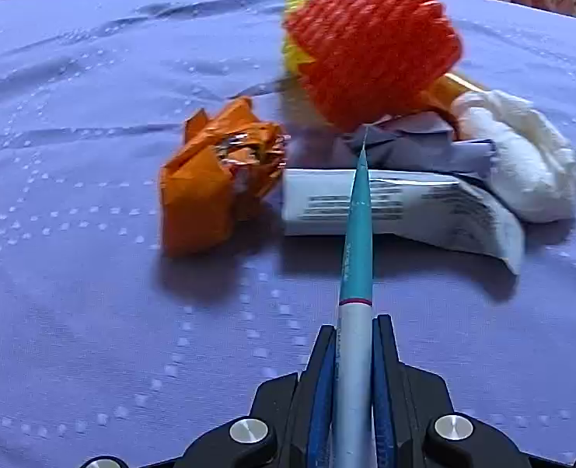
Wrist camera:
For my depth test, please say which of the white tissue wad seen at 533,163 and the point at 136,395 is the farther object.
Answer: The white tissue wad seen at 533,163 sits farther back.
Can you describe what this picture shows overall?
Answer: A dark gripper is in front of a blue-purple cloth with lines of pale dots. A slim, pointed teal and white item stands between its fingers. Beyond it lies a loose group of crumpled things in orange, red, white and grey.
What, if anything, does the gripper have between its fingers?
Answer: It has a slim, pointed teal and white item between its fingers.
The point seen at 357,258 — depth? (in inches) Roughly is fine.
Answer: It's about 5 inches away.
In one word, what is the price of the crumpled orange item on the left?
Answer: Unknown
